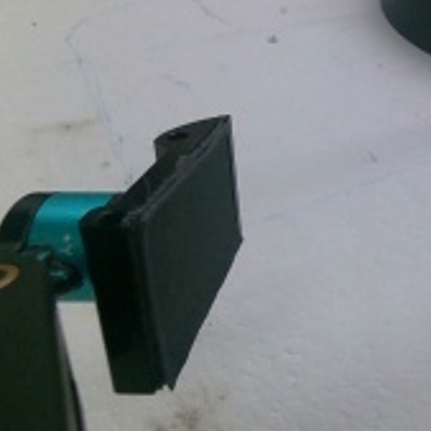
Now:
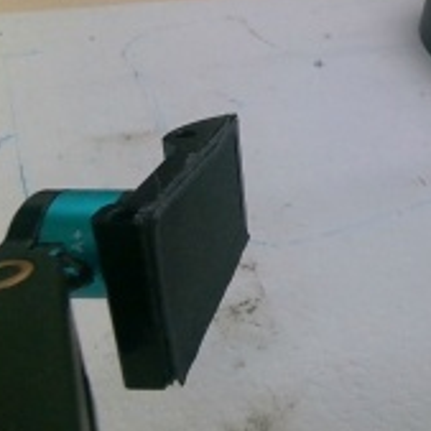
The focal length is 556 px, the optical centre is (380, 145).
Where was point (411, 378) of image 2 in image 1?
[349, 364]
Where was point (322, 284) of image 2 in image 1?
[262, 270]
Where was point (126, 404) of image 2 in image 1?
hidden
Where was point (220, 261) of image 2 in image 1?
on the gripper
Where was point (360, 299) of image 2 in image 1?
[301, 284]
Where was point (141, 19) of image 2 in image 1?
[88, 1]
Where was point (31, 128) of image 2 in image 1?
out of view
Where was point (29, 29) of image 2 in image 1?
out of view
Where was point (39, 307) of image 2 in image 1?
on the gripper
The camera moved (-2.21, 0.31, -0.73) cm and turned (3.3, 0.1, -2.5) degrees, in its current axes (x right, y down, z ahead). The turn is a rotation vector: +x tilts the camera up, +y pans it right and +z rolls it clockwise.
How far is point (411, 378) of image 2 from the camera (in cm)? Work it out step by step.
Same point in image 1: (349, 364)
Lens distortion: small
With the camera's turn undone = (349, 364) rotated by (-3.3, -0.1, 2.5) degrees = (337, 400)
Parallax in x = 337 - 411 = -74 px
Pixels from centre = 337 - 380 = -43 px
Depth = (focal length · move right - pixels from centre · move ahead) / parallax = (556 · (-2.21) - (-43) · (-0.73)) / (-74) = (-1228.76 - 31.39) / (-74) = -1260.15 / (-74) = 17.0 cm
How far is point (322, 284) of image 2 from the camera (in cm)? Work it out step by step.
Same point in image 1: (262, 270)
Lens distortion: small
With the camera's turn undone = (262, 270) rotated by (-3.3, -0.1, 2.5) degrees = (253, 299)
Parallax in x = 253 - 322 = -69 px
Pixels from centre = 253 - 380 = -127 px
Depth = (focal length · move right - pixels from centre · move ahead) / parallax = (556 · (-2.21) - (-127) · (-0.73)) / (-69) = (-1228.76 - 92.71) / (-69) = -1321.47 / (-69) = 19.2 cm
